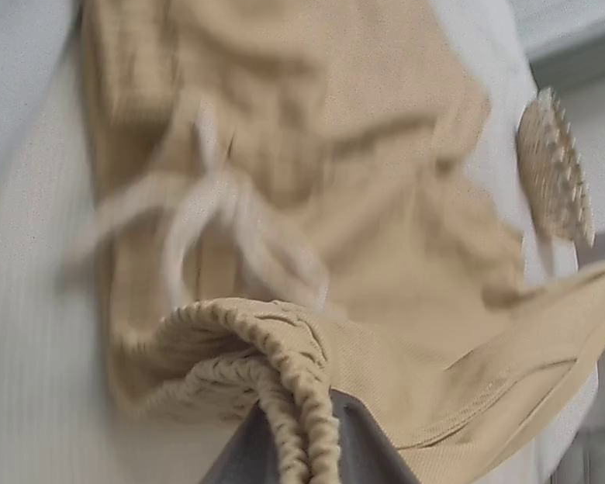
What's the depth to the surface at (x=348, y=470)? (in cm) Relative to the camera, the surface at (x=348, y=470) sits at a depth of 6.7 centimeters.
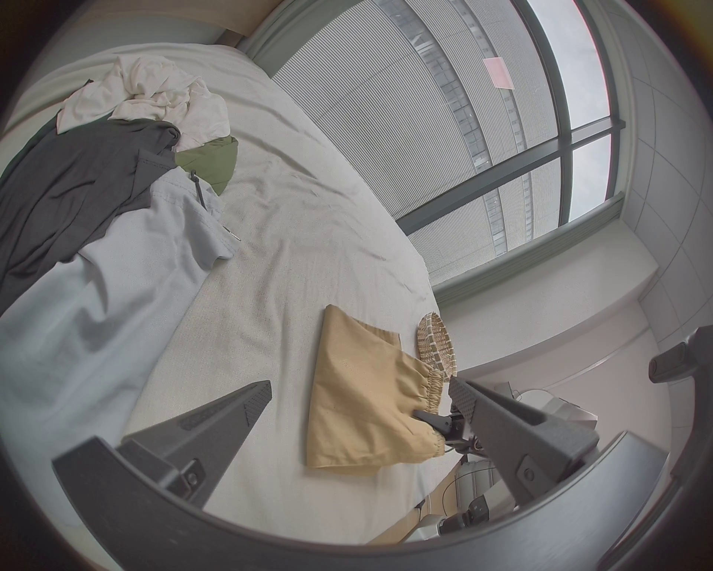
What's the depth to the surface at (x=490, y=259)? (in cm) Relative to the camera, the surface at (x=490, y=259) sits at a depth of 170.4 centimeters.
